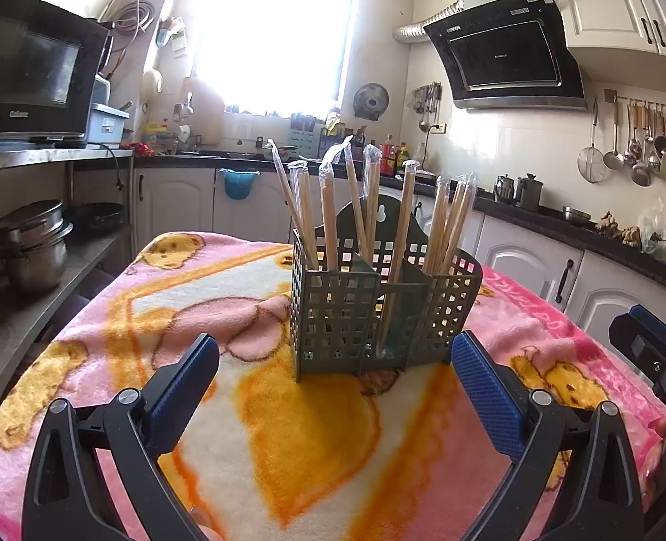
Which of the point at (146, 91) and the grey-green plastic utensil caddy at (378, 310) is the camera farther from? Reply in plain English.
I think the point at (146, 91).
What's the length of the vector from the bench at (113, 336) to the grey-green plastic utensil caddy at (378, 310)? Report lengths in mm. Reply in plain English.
It comes to 274 millimetres.
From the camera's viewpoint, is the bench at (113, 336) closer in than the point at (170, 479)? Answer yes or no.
no
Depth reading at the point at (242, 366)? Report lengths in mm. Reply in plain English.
Close to 251 millimetres.
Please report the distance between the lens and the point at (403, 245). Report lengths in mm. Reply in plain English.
About 288 millimetres from the camera.
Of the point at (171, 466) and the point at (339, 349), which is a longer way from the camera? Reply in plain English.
The point at (339, 349) sits farther back.
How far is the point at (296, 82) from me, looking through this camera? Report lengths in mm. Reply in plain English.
Estimated at 1763 millimetres.
